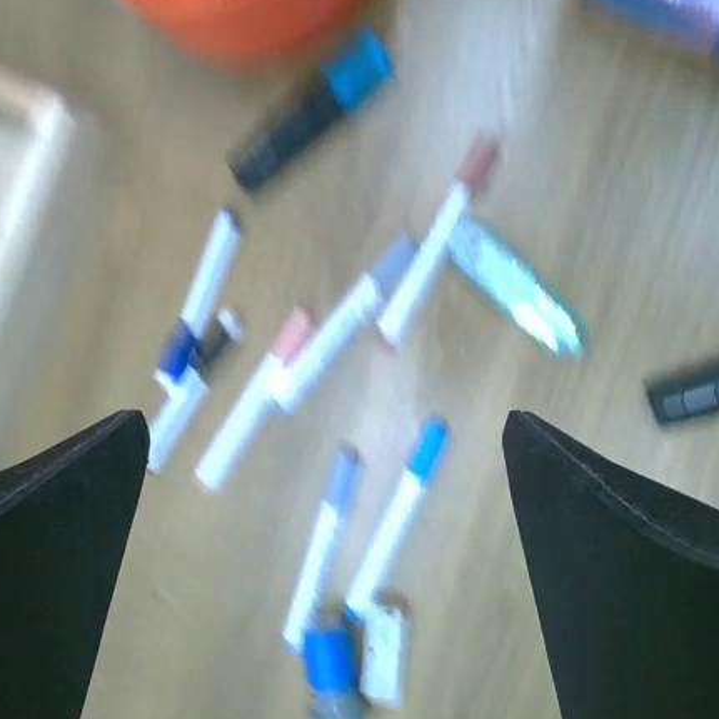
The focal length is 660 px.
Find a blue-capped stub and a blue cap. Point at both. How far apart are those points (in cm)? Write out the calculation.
Blue-capped stub: pixel (331, 661), depth ≈ 35.6 cm
Blue cap: pixel (359, 67), depth ≈ 34.1 cm
Offset across the image ≈ 31.9 cm
Depth offset = 35.6 - 34.1 = 1.5 cm
Straight-line distance = √(offset across the image² + depth offset²) = √(31.9² + 1.5²) = 31.9 cm
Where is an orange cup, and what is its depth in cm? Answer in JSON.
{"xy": [244, 0], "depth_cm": 28.0}
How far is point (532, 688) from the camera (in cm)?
35.7
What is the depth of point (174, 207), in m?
0.389
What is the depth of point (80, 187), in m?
0.386
